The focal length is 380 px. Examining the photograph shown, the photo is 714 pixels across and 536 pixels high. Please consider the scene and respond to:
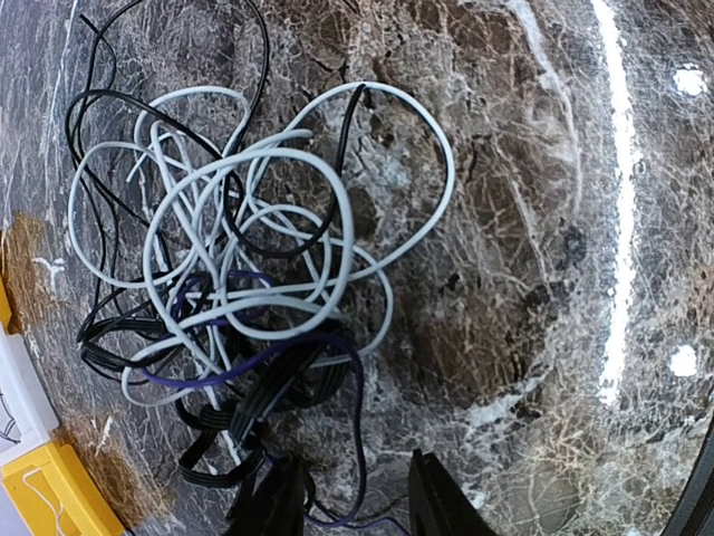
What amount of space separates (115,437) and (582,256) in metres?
0.30

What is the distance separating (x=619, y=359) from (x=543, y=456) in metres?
0.04

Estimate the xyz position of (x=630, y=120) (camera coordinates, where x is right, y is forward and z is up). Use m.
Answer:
(0.079, 0.081, 0.042)

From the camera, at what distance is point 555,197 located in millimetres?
95

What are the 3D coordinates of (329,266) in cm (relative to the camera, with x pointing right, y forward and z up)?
(-0.6, 12.1, 0.1)

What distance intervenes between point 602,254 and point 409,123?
0.225 feet

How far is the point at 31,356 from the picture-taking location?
280 millimetres

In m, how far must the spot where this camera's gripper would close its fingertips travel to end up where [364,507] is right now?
0.07

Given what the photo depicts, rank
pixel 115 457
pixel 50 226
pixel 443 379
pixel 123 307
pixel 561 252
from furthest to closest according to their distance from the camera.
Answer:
pixel 115 457
pixel 50 226
pixel 123 307
pixel 443 379
pixel 561 252

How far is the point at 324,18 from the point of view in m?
0.11

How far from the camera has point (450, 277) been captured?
112mm

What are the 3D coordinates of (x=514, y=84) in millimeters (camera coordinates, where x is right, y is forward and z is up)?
(48, 93, 53)

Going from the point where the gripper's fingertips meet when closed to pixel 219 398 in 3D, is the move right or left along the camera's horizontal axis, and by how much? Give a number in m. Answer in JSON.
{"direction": "left", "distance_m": 0.062}

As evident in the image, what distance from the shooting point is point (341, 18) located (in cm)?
10.9

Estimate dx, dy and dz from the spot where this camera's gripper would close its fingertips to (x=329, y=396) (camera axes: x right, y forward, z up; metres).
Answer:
(-0.009, 0.038, 0.009)

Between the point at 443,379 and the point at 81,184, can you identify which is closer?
the point at 443,379

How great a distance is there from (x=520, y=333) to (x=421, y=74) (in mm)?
83

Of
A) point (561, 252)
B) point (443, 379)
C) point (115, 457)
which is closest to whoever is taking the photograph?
point (561, 252)

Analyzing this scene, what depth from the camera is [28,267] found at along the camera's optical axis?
0.24m

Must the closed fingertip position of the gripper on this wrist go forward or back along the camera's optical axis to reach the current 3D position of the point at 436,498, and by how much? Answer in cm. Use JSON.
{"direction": "back", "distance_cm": 2.4}

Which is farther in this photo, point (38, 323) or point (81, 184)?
point (38, 323)

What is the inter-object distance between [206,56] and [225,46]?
1.0 centimetres

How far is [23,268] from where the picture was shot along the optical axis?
250 millimetres

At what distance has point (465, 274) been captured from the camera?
110 millimetres

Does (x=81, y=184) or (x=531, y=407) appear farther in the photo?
(x=81, y=184)

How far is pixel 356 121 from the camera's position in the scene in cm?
11.5

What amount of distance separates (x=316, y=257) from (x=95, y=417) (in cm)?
24.1
